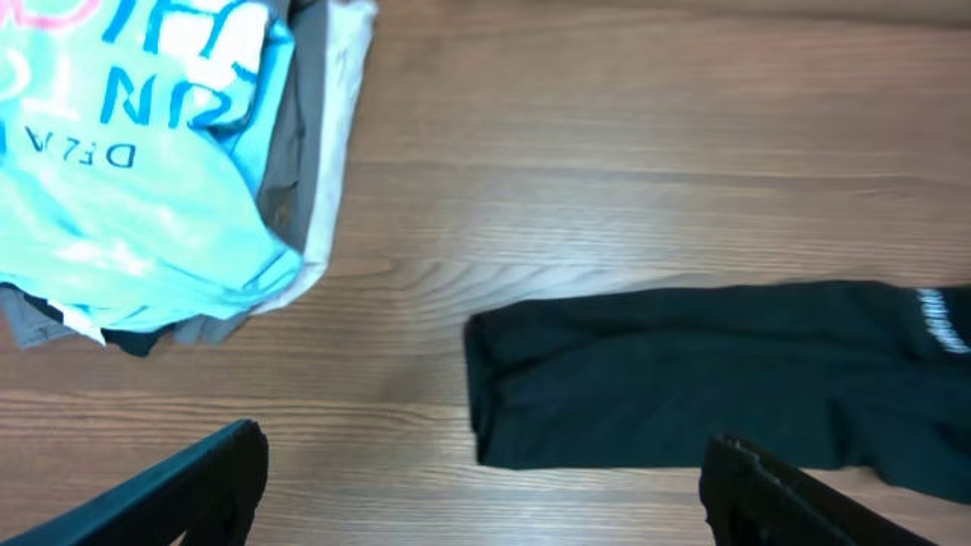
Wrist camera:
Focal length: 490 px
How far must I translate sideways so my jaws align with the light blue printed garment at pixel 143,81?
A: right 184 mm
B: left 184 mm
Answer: B: left 184 mm
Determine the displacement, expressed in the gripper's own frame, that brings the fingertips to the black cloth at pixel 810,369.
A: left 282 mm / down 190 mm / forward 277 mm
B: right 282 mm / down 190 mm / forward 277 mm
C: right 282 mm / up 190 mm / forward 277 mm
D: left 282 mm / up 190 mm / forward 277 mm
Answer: B: right 282 mm / down 190 mm / forward 277 mm
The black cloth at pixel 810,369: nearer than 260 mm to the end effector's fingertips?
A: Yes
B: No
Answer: B: No
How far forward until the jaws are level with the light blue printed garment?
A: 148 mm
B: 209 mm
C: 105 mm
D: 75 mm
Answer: B: 209 mm
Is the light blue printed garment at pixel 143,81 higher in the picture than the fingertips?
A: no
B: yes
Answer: B: yes
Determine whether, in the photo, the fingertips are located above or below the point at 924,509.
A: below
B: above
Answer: B: above
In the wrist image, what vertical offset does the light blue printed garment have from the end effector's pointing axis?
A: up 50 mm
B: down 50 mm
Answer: A: up 50 mm
